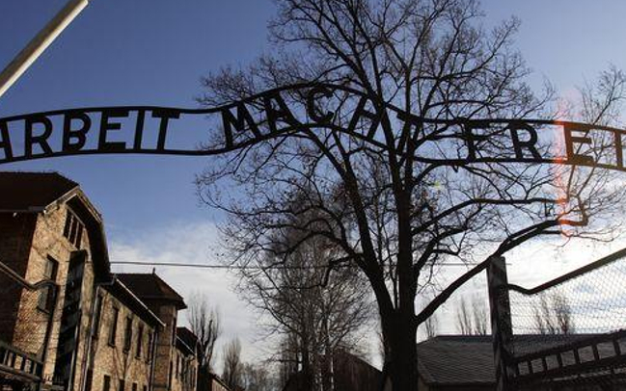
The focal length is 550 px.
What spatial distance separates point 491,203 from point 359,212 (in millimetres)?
3502

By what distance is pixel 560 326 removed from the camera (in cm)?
647

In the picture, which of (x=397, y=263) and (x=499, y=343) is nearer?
(x=499, y=343)

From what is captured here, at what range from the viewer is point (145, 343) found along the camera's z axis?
3129 centimetres

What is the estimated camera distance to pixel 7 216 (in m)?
16.6

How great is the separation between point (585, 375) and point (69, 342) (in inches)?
228

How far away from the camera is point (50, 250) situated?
1760 centimetres

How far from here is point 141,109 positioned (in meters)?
6.17

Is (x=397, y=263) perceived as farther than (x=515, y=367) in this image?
Yes

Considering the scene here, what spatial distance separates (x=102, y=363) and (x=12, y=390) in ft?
59.9

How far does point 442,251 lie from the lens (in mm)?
15589

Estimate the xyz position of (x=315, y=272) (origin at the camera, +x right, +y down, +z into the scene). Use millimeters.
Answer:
(145, 4223, 30422)

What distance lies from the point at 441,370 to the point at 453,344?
557cm

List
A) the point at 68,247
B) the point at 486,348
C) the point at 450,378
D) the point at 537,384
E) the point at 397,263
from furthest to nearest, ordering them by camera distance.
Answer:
the point at 486,348
the point at 450,378
the point at 68,247
the point at 397,263
the point at 537,384

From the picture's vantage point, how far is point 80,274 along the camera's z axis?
23.2 feet

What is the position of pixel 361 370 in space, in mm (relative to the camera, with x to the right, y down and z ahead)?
(4505, 16461, 52195)

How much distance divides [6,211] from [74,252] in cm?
1092

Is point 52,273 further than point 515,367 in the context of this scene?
Yes

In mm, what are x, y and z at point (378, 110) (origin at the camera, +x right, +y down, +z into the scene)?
(821, -1075, 6962)

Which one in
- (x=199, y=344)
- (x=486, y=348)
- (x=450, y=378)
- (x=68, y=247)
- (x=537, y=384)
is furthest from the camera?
(x=199, y=344)

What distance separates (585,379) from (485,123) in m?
2.97

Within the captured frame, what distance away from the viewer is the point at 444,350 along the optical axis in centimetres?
2931

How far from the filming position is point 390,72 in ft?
54.9
